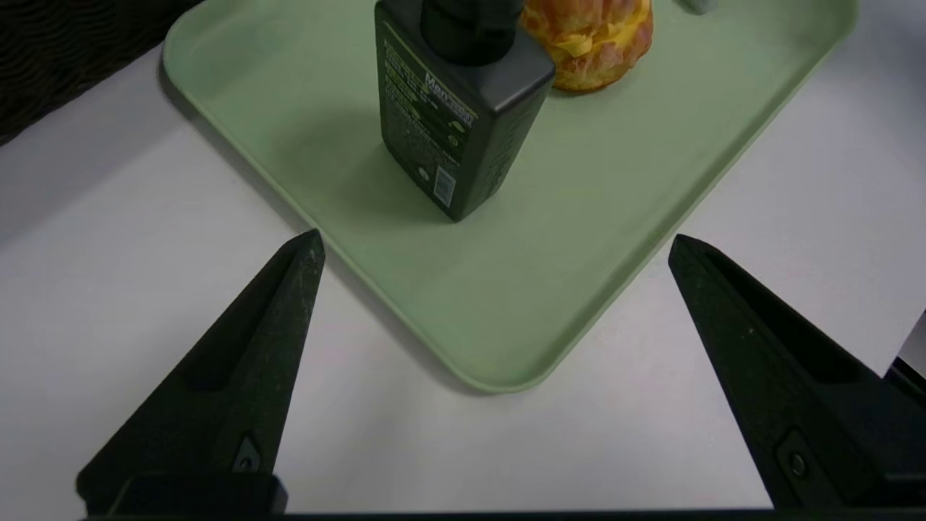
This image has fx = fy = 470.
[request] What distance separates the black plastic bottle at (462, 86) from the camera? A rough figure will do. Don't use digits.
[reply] Six inches.
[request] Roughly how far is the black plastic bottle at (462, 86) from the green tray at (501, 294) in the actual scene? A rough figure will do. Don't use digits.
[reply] Five inches.
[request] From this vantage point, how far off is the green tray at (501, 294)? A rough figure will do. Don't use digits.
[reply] Ten inches.
